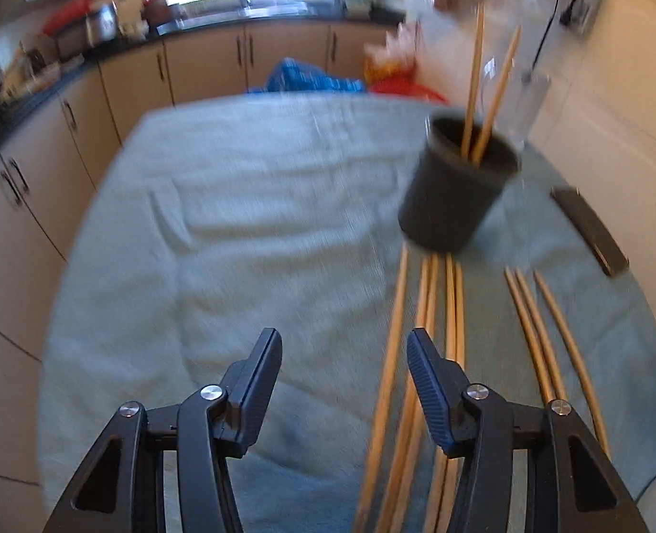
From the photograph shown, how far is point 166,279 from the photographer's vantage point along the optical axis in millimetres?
210

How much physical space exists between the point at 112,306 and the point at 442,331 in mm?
260

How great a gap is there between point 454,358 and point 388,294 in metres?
0.069

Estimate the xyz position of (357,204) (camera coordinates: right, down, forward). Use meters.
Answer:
(0.028, -0.059, 0.275)

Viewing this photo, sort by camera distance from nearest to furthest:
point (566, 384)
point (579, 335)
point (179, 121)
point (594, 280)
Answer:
1. point (566, 384)
2. point (579, 335)
3. point (594, 280)
4. point (179, 121)

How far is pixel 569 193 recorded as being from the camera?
1.080ft

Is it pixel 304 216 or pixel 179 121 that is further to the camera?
pixel 179 121

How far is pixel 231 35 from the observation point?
908mm

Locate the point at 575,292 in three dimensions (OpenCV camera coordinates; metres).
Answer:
(0.260, 0.030, 0.229)

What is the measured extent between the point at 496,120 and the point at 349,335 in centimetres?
45.3

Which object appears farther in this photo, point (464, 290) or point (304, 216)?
point (304, 216)

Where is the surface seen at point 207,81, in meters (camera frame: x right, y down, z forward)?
(-0.559, -0.827, 1.056)

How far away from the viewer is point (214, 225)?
0.809ft

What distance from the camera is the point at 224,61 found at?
100.2cm

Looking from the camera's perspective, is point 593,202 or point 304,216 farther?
point 593,202

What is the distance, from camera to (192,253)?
8.95 inches

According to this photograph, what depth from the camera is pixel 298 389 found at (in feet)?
0.564

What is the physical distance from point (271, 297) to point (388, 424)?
0.390 ft

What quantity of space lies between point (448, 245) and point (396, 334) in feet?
0.302

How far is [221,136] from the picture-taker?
341 mm

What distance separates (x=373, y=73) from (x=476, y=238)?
1.037 metres

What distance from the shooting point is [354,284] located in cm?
22.1

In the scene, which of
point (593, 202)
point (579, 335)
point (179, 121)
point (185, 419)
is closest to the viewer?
point (185, 419)
